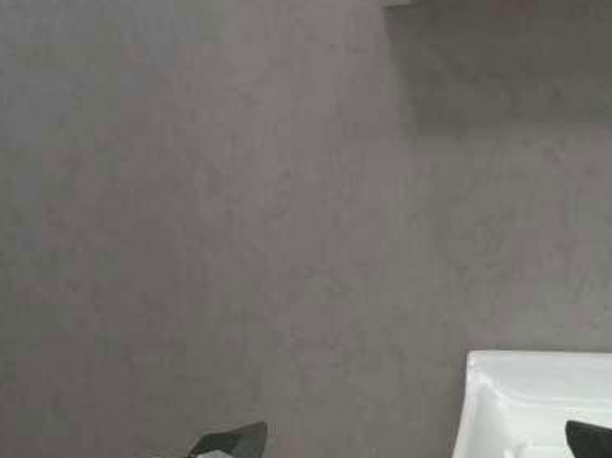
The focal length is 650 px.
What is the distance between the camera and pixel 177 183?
77.0 cm

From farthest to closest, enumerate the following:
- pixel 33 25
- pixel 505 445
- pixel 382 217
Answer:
pixel 33 25 → pixel 382 217 → pixel 505 445

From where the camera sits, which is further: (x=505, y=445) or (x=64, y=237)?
(x=64, y=237)

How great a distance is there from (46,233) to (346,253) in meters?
0.391

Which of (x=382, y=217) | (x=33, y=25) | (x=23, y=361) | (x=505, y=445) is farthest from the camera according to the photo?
(x=23, y=361)

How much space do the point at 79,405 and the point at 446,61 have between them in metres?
0.665

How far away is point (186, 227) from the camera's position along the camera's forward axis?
78.0 cm

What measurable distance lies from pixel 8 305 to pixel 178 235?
0.932ft

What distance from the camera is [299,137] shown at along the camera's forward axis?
707mm

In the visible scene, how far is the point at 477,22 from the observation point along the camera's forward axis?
2.029 ft

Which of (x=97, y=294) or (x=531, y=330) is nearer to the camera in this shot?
(x=531, y=330)

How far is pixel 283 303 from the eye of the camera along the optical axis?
76.3cm

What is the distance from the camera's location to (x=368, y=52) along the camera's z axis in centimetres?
66.2

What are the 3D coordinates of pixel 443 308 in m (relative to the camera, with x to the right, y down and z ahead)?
(0.154, 0.089, 0.697)

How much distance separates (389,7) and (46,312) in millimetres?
584

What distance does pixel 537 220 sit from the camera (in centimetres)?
64.1

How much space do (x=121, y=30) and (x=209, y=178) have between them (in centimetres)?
18.4

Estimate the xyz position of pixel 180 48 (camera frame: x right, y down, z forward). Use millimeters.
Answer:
(-132, -194, 730)

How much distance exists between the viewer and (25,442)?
954 mm

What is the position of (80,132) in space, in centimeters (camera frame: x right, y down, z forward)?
(-25.9, -11.0, 79.6)

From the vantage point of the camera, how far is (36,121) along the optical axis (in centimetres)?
81.2

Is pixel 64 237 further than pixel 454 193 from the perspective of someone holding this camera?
Yes

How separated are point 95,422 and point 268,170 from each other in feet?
1.485
